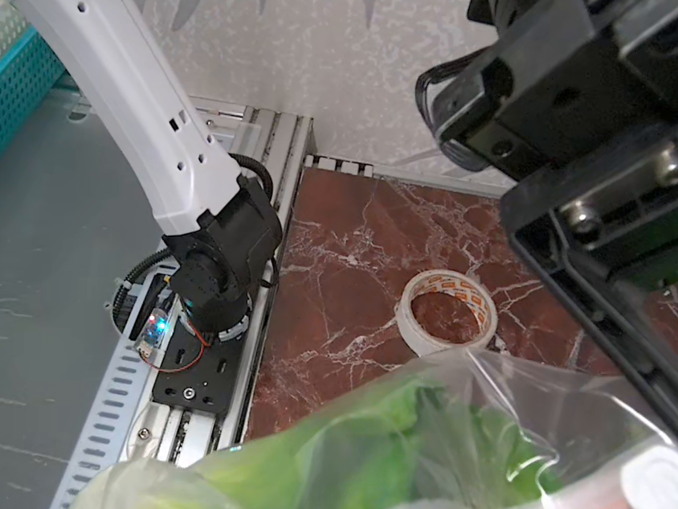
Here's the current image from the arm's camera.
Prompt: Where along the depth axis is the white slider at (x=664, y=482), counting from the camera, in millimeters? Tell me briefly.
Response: It's roughly 127 millimetres from the lens.

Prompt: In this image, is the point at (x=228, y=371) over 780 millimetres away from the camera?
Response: no

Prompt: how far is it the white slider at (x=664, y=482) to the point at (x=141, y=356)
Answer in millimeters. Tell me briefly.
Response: Around 441 millimetres.

